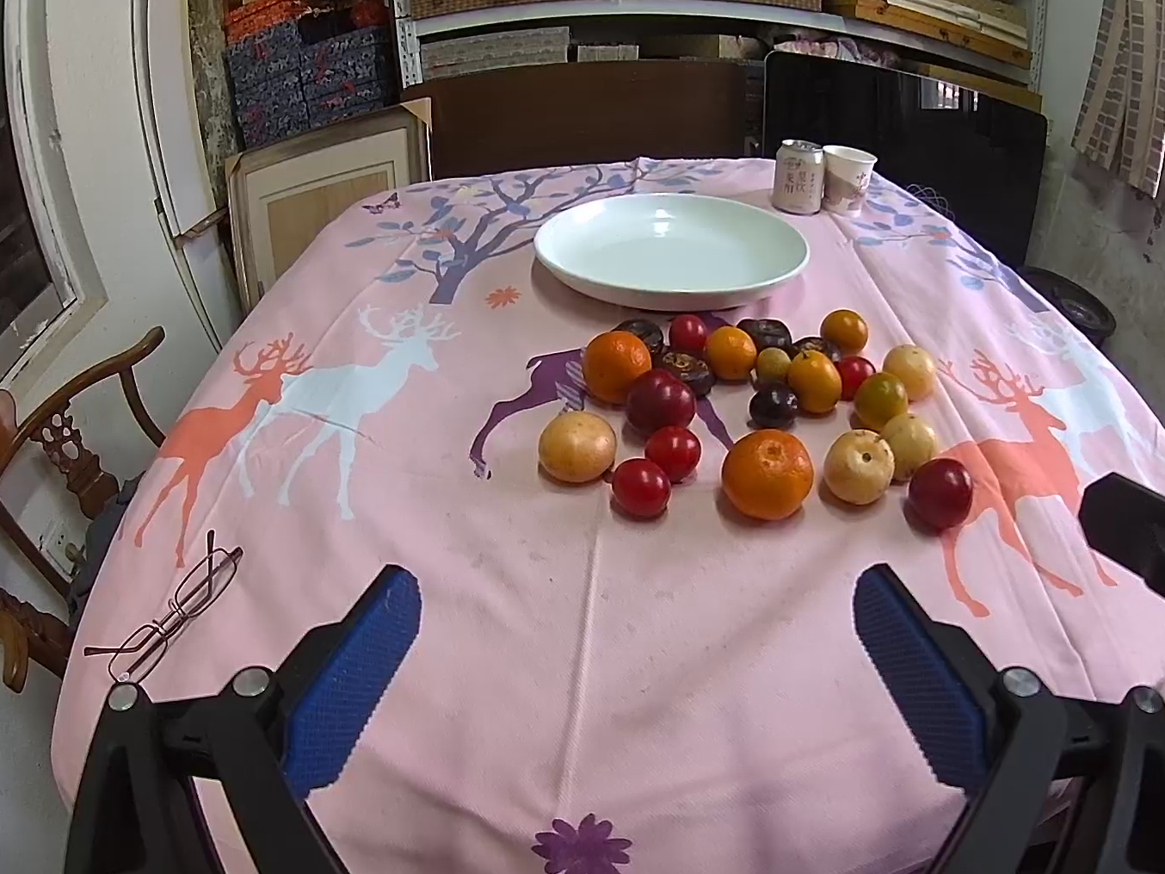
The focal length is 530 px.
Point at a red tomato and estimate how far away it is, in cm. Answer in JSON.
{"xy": [674, 449], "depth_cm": 28.5}
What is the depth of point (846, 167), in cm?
57.9
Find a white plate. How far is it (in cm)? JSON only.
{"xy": [631, 251], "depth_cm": 51.3}
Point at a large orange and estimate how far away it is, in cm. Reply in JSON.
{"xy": [765, 475], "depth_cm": 26.0}
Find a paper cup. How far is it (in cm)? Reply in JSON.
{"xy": [847, 164], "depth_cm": 57.5}
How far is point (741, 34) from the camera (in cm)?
119.3
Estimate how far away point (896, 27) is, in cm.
101.1
